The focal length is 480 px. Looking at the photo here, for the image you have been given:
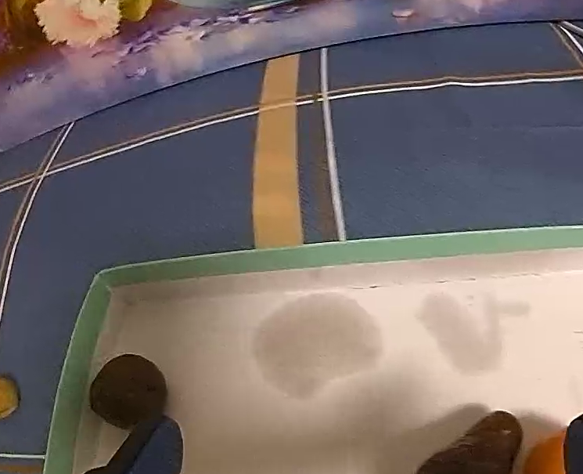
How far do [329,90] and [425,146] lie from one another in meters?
0.09

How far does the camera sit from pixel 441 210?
0.769 ft

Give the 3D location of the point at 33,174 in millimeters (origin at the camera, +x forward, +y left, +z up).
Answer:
(370, 224, 57)

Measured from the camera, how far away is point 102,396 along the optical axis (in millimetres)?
198

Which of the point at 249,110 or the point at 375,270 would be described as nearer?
the point at 375,270

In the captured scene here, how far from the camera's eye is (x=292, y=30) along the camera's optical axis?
0.36 m

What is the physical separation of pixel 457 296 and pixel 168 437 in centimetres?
15.1

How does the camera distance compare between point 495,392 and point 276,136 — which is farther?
point 276,136

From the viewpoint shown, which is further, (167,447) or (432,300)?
(432,300)

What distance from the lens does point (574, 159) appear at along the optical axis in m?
0.24

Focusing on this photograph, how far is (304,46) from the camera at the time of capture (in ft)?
1.19

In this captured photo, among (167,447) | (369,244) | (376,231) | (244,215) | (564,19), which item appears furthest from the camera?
(564,19)

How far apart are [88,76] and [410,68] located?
26.9 cm

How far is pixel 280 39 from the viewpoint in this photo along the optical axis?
0.36 meters

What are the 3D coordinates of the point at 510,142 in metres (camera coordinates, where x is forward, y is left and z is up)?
(0.254, -0.125, 0.057)

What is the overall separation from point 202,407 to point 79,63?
12.48 inches

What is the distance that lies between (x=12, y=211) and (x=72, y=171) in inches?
2.49

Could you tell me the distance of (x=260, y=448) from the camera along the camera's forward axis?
189 mm

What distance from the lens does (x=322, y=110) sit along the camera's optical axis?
306 mm

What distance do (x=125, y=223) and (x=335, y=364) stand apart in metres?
0.17

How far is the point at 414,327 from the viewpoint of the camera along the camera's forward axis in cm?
20.4

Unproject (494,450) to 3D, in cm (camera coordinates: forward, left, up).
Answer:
(14.3, -6.9, -7.4)

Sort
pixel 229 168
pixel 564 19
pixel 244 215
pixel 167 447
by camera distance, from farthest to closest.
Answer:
pixel 564 19
pixel 229 168
pixel 244 215
pixel 167 447
